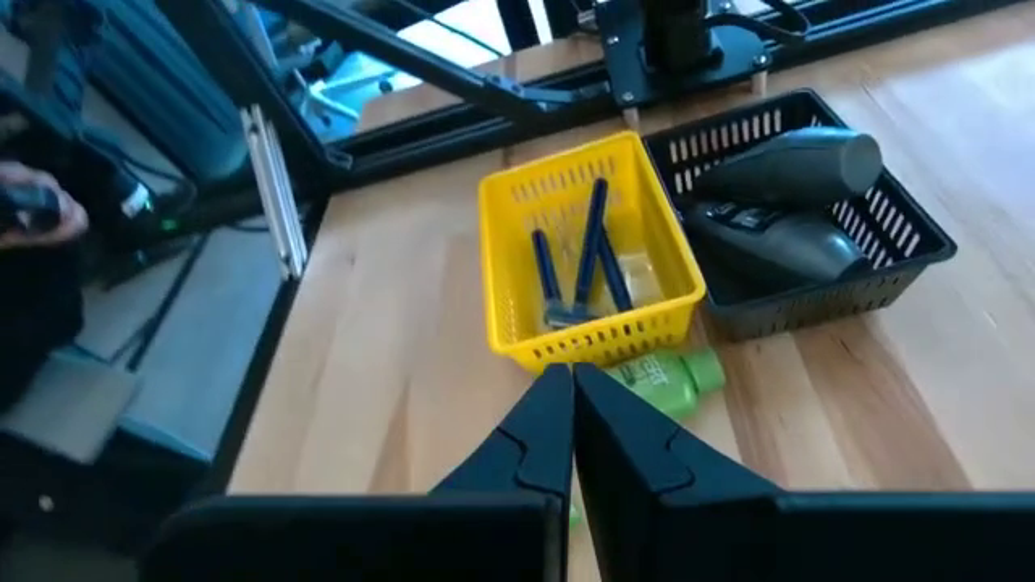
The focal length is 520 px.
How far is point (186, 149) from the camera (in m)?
2.44
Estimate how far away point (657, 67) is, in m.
0.45
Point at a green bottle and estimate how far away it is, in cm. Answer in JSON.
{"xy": [667, 374], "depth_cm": 26.8}
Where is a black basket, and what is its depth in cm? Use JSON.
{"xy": [903, 243], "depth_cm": 25.9}
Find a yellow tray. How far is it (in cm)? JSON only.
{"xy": [534, 196], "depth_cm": 37.7}
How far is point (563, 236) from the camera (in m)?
0.38
